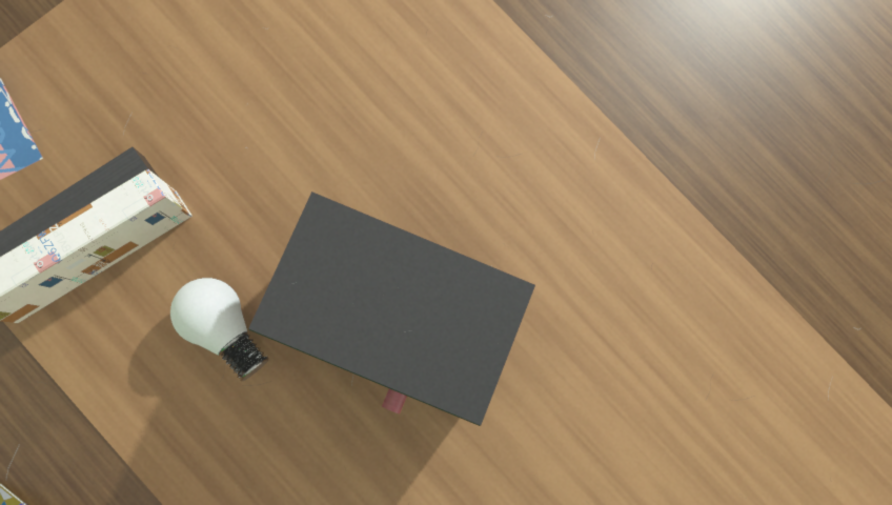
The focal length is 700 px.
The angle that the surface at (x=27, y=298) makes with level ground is 90°.
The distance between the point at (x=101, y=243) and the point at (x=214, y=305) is 6 cm.
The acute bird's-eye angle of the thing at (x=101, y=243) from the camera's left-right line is 34°.
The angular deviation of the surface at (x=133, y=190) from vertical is 90°.
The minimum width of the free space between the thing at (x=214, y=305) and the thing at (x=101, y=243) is 3 cm.
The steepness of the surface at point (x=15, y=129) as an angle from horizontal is 13°.
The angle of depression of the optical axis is 80°.
